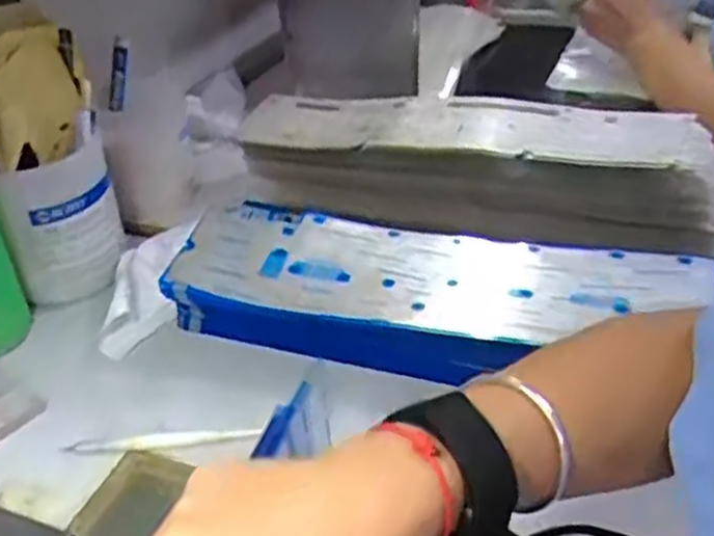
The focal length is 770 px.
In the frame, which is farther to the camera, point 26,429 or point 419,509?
point 26,429

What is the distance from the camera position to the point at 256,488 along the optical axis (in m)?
0.290

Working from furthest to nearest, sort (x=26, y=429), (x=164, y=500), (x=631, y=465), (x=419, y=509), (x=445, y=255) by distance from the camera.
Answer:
(x=445, y=255)
(x=26, y=429)
(x=164, y=500)
(x=631, y=465)
(x=419, y=509)

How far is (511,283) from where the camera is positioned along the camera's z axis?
0.595m

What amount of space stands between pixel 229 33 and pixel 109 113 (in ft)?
0.877

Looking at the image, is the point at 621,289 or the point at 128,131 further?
the point at 128,131

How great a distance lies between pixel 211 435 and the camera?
0.528m

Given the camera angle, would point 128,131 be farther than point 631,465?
Yes

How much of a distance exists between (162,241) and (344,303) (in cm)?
21.7

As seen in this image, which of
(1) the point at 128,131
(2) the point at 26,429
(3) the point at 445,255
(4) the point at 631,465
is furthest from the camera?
(1) the point at 128,131

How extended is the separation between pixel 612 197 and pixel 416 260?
17.1cm

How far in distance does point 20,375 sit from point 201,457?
0.181 metres

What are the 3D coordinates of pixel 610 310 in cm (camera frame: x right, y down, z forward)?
(18.2, 3.0, 56.0)

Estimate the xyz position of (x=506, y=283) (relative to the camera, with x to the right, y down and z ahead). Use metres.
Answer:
(0.115, 0.012, 0.595)

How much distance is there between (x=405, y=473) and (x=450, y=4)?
1.274m

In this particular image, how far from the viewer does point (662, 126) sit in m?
0.699

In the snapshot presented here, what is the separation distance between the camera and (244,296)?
0.591 metres

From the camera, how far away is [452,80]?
0.981m

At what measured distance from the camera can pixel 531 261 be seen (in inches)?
24.17

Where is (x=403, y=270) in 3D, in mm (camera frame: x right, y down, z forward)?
(37, 2, 615)

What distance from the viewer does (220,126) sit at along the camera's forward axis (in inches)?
36.58

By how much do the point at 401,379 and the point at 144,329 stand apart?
0.222m

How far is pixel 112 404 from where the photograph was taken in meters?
0.570
